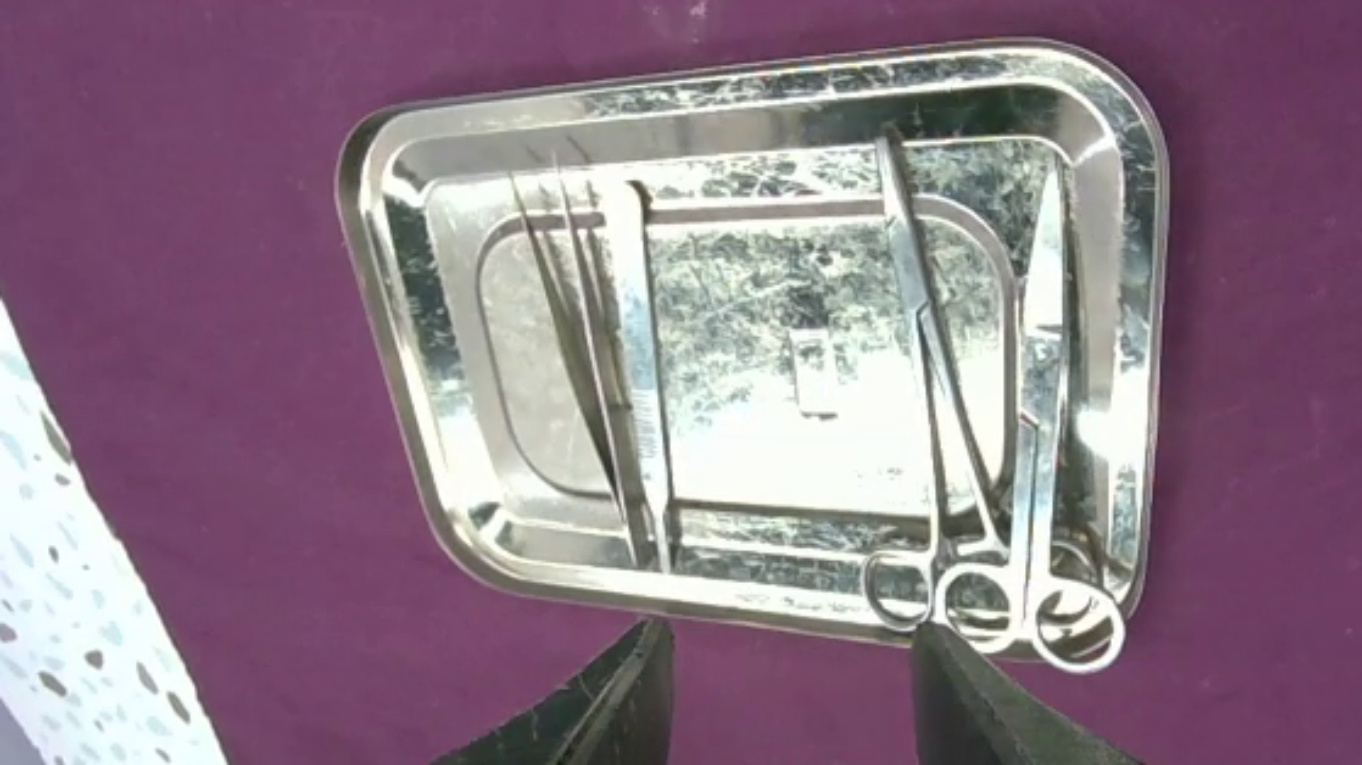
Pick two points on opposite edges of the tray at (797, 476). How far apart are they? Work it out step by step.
Real size: about 16.8 cm
Opposite edges: (739, 68), (802, 630)
Apparent size = sqrt((802 - 739)^2 + (630 - 68)^2) = 566 px
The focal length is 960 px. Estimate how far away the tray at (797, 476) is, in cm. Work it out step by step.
Depth = focal length * real size / apparent size = 960 * 16.8 / 566 = 28.5 cm
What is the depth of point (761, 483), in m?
0.301
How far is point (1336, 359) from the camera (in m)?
0.225
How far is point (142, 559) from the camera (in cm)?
45.2
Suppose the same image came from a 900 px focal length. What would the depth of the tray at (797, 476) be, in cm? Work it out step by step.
Depth = focal length * real size / apparent size = 900 * 16.8 / 566 = 26.7 cm
